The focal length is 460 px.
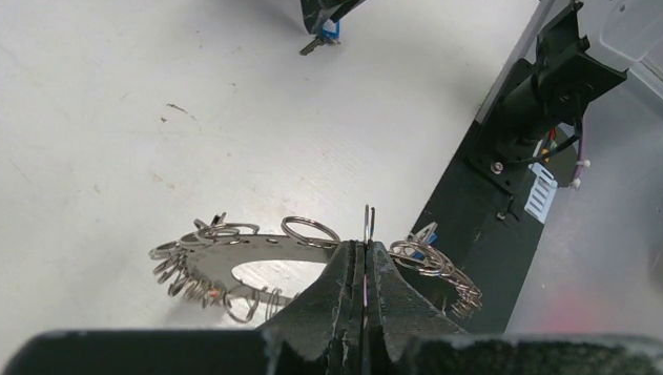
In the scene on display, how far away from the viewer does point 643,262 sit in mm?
513

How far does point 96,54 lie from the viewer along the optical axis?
0.395 m

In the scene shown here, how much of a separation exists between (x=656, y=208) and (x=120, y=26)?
0.643m

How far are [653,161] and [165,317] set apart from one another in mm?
629

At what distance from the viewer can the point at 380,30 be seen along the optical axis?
1.673ft

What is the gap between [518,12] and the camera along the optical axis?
60.7 centimetres

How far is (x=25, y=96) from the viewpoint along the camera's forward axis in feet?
1.193

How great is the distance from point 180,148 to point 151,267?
0.100 m

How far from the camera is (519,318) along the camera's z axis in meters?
0.429

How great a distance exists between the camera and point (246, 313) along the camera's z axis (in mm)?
350

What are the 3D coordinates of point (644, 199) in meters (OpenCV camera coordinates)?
(0.406, 0.015, 0.554)

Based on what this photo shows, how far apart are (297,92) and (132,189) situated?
0.172m

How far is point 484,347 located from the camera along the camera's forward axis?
32 millimetres

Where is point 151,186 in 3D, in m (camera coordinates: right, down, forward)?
(-0.139, -0.001, 0.366)

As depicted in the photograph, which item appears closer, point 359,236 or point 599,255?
point 359,236

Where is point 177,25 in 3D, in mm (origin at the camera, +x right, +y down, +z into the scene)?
(-140, -148, 430)

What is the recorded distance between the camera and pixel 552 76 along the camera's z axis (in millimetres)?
413

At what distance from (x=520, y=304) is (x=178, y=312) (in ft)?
1.033

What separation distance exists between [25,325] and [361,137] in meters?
0.301

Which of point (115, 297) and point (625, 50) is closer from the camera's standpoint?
point (115, 297)

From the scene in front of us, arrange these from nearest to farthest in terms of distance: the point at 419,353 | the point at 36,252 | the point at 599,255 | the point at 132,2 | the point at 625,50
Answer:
1. the point at 419,353
2. the point at 36,252
3. the point at 625,50
4. the point at 132,2
5. the point at 599,255

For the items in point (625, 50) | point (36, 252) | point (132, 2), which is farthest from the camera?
point (132, 2)

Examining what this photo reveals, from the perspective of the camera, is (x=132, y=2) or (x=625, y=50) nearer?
(x=625, y=50)
